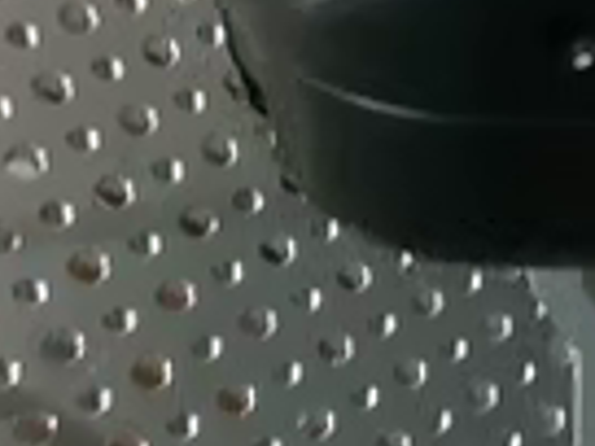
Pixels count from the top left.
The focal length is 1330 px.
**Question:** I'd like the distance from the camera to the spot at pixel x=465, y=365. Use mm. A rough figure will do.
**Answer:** Maybe 338 mm.

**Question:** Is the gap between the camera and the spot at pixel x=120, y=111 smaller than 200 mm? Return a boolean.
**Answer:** False

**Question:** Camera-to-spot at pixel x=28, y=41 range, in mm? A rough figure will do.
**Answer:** It's roughly 340 mm from the lens.

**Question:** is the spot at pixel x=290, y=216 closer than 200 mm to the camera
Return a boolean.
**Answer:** False

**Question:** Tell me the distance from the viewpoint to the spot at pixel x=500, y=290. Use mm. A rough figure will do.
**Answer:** That's 349 mm.

